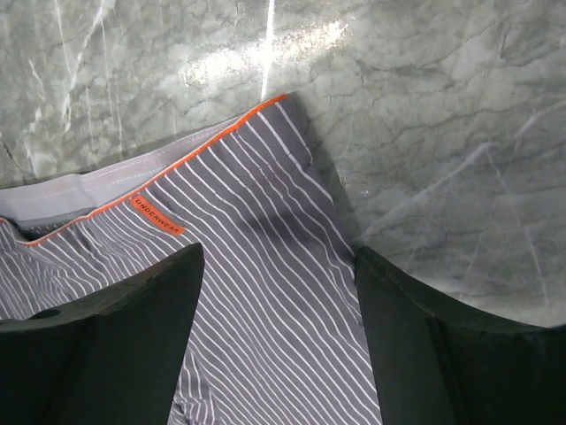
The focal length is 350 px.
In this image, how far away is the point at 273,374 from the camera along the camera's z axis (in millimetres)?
207

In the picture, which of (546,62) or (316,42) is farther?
(316,42)

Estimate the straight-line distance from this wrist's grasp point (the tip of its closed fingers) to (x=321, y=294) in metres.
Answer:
0.04

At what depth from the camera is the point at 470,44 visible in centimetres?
10.8

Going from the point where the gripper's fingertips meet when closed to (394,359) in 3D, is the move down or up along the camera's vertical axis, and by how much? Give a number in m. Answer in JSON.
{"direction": "down", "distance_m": 0.020}

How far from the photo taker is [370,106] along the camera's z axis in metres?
0.13

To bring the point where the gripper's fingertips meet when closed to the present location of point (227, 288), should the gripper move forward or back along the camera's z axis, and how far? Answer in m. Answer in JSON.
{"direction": "forward", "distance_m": 0.040}

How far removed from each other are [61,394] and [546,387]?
0.08 m

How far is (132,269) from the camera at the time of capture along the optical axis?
0.688 ft

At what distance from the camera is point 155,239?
18.4cm

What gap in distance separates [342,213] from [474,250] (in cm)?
5.3

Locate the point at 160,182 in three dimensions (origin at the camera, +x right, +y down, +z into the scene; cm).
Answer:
(-5.9, -1.3, 15.8)

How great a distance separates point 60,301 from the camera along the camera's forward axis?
25.7 centimetres

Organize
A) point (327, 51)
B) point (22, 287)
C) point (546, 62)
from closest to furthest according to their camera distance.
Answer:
1. point (546, 62)
2. point (327, 51)
3. point (22, 287)

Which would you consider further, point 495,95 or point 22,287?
point 22,287

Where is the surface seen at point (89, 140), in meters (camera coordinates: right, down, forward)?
(-0.106, -0.037, 0.182)

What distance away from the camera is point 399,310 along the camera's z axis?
86 mm

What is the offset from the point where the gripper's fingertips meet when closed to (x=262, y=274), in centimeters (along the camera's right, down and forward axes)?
(-0.9, 1.4, 2.8)

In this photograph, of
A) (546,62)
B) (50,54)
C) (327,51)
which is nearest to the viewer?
(546,62)

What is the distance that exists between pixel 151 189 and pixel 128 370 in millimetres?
96

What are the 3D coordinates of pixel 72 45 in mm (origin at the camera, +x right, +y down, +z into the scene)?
(-102, -78, 162)

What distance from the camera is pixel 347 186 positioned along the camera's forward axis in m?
0.14

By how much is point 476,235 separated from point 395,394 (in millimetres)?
71

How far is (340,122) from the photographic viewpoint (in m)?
0.13

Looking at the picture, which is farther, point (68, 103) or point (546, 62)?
point (68, 103)

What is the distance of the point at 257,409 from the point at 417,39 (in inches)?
9.01

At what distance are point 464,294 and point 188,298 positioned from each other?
4.34 inches
